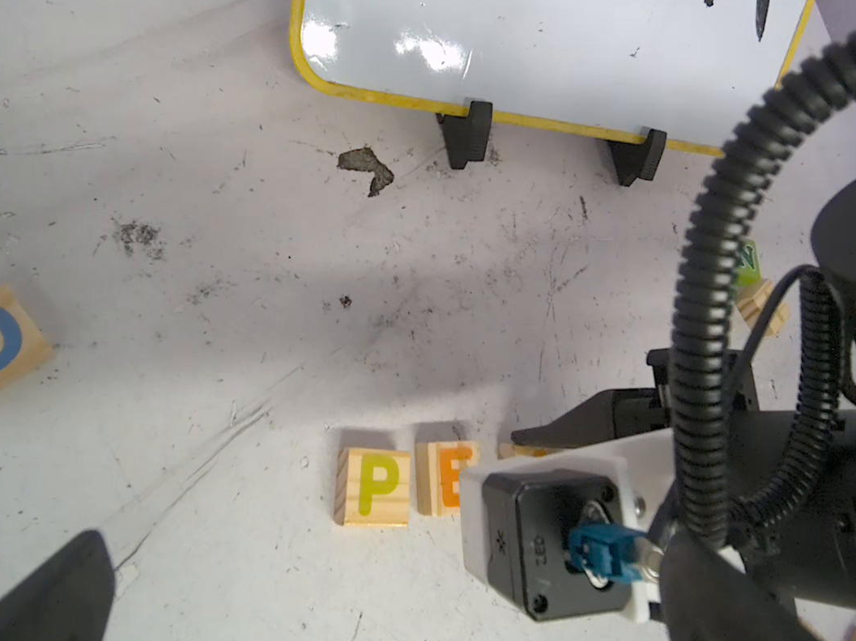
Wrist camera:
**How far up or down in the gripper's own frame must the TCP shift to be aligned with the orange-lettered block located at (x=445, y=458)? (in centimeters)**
down 10.6

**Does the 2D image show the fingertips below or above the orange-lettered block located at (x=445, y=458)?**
below

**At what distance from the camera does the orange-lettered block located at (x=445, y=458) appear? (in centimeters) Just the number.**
25.5

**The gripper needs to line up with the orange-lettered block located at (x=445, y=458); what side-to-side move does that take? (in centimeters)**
right 2.5

